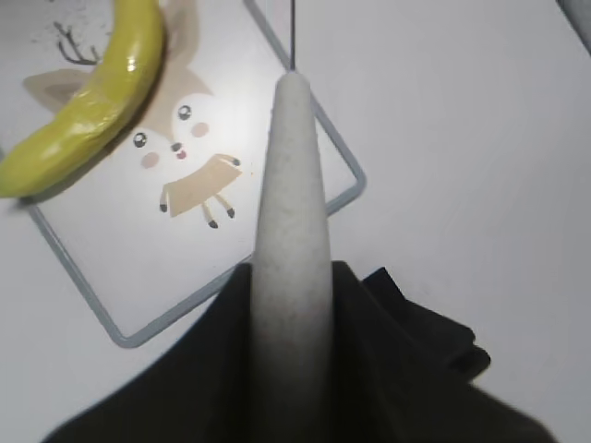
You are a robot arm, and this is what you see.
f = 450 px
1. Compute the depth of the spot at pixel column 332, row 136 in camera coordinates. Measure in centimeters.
34.8 cm.
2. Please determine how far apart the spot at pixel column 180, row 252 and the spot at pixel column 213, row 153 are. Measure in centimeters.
7.8 cm.
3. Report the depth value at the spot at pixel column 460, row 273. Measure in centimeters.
35.1 cm.
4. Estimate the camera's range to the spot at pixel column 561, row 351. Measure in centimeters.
35.2 cm.
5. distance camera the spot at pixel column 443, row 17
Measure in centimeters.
35.7 cm.
